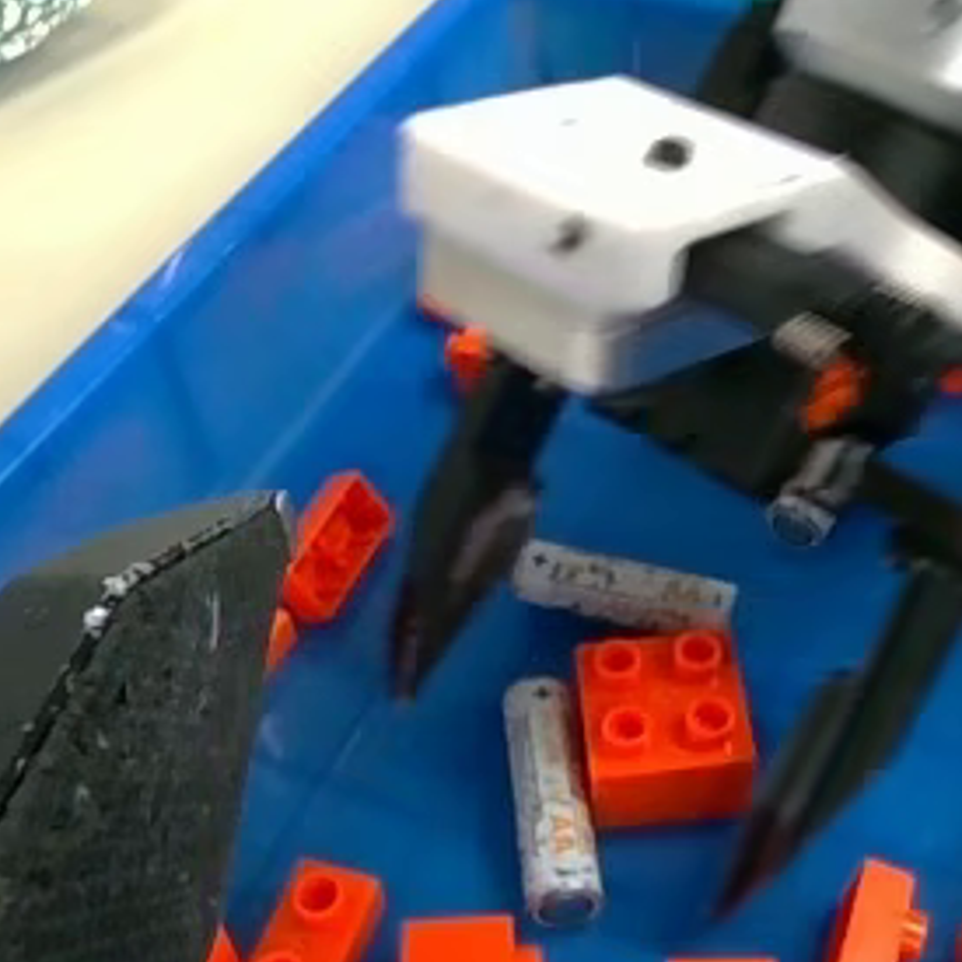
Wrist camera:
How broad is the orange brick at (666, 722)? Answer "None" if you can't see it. 3.1 centimetres.
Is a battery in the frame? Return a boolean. True
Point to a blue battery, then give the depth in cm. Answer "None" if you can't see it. None
